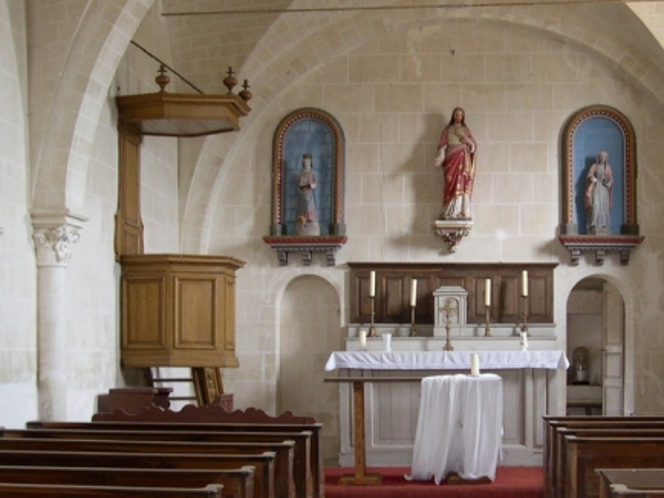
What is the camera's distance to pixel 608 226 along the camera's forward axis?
14.3 m

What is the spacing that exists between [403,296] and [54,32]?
611cm

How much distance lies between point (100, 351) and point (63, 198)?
184 cm

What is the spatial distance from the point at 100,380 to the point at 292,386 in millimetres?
4400

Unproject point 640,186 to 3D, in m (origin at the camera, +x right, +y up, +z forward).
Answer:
(4.01, 0.82, 14.55)

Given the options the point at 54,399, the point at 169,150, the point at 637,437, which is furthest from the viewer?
the point at 169,150

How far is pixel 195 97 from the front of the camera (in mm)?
11358

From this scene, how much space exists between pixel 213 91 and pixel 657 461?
8.49 m

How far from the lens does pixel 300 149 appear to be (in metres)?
15.0

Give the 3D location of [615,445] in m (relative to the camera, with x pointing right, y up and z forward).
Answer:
(1.84, -1.27, 7.25)

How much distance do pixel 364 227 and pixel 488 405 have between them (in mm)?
4566

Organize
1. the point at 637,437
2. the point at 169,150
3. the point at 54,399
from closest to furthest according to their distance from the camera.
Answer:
1. the point at 637,437
2. the point at 54,399
3. the point at 169,150

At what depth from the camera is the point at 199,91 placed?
13.8 metres

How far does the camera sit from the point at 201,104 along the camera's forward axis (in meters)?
11.4

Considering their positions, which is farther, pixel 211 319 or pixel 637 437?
pixel 211 319

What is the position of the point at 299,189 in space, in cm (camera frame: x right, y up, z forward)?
(-42, 77, 1478)

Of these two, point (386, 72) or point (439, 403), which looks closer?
point (439, 403)

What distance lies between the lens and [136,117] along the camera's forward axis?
1171 centimetres

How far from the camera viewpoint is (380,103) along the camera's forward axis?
14.9 metres

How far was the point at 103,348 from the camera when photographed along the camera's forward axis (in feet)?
36.4

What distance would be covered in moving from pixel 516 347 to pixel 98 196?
17.2ft

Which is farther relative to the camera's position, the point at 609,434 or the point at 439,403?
the point at 439,403

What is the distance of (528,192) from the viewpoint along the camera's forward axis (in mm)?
14646
